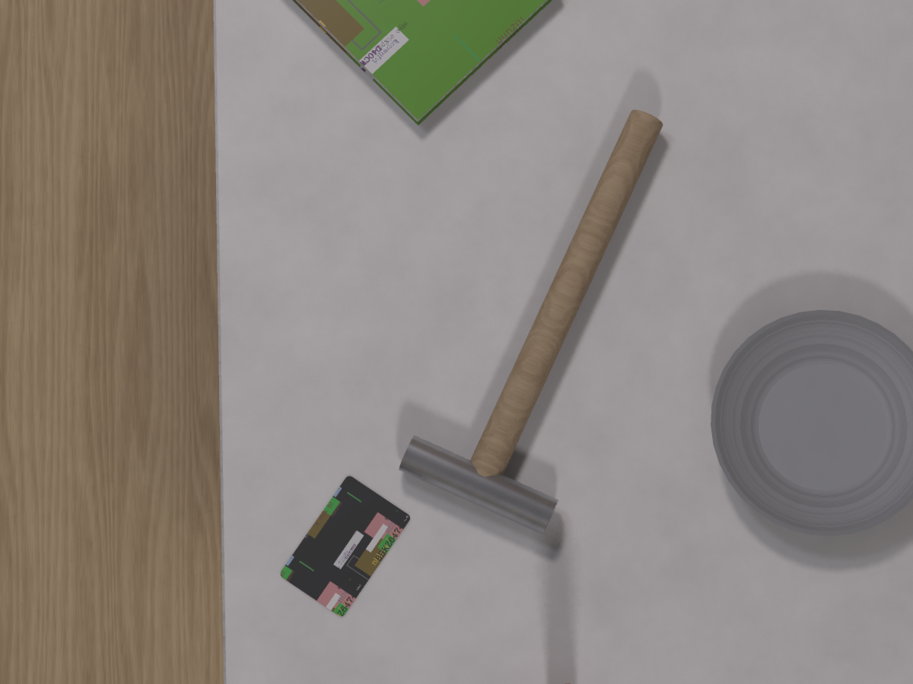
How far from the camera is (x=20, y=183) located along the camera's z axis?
3.12 metres

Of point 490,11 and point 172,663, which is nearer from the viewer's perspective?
point 490,11

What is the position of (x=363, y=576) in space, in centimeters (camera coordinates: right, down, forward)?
(-6.5, 16.3, 231.2)

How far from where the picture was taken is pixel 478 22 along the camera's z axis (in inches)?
93.65

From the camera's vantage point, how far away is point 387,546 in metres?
2.32

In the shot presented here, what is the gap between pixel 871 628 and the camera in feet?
7.57

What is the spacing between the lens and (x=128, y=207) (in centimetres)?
311.7

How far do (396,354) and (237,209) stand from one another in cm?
15.5

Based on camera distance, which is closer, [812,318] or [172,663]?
[812,318]

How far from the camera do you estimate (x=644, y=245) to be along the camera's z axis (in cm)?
236.2

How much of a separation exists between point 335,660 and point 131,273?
0.88 meters

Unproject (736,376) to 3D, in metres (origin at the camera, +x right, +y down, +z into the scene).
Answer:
(0.196, 0.024, 2.324)

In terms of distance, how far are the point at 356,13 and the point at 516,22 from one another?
0.378 ft

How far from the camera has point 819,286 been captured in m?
2.36

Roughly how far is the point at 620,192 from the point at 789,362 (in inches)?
6.64

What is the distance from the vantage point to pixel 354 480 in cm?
232.6
